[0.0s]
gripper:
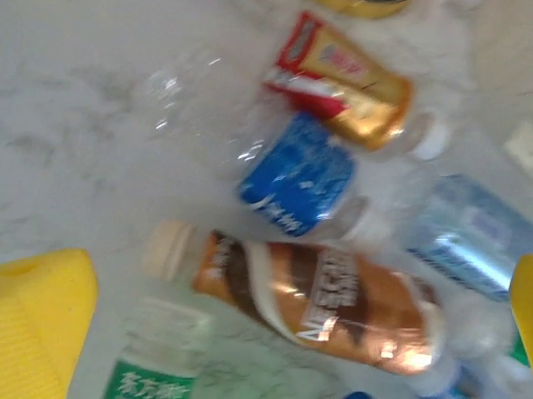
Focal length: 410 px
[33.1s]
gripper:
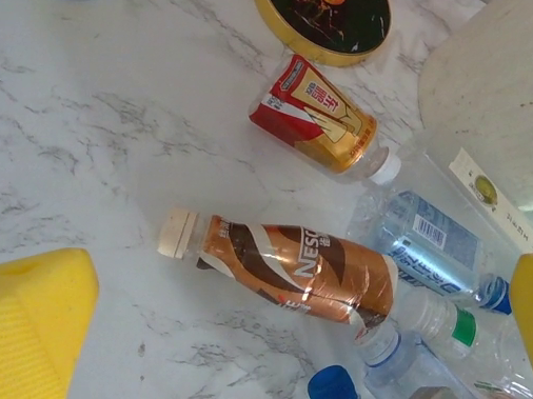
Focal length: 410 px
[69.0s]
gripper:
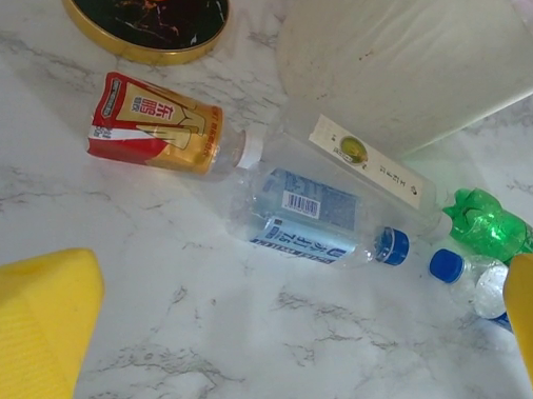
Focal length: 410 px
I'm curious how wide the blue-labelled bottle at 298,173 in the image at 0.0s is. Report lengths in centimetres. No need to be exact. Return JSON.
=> {"answer_cm": 6}
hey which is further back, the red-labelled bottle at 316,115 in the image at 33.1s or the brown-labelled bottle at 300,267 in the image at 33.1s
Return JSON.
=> {"answer": "red-labelled bottle"}
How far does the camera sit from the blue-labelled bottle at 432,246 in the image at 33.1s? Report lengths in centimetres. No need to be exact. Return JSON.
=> {"answer_cm": 32}
